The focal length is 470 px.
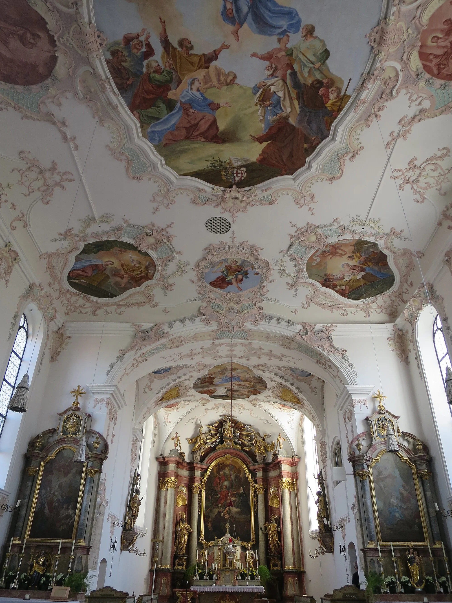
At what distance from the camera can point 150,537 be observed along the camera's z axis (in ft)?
70.9

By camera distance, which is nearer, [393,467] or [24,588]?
[24,588]

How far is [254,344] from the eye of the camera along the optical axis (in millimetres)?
15710

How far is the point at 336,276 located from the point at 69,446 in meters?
8.57

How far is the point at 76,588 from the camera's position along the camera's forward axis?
10351 millimetres

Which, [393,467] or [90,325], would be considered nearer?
[393,467]

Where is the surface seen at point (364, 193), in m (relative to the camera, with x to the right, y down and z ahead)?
(3.12, -2.43, 10.51)

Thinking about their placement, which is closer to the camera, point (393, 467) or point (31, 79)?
point (31, 79)

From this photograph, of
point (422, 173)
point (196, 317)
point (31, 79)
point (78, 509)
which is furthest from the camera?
point (196, 317)

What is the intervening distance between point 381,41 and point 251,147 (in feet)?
9.96

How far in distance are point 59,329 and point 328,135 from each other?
960cm

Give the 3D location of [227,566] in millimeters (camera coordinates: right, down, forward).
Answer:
(69, 11417, 20031)

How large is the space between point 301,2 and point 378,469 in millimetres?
10702

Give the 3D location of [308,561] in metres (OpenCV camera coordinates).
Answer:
(3.67, 11.49, 20.60)

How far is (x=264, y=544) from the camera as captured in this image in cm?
2231

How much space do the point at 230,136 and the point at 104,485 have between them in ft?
32.7

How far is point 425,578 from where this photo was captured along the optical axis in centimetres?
1029

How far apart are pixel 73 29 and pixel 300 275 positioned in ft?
25.7

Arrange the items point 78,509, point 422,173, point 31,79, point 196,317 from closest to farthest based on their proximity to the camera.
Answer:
point 31,79, point 422,173, point 78,509, point 196,317

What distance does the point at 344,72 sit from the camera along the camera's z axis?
825 cm

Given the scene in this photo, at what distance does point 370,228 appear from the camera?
11363 mm

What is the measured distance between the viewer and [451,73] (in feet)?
26.8

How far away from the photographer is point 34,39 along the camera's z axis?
305 inches
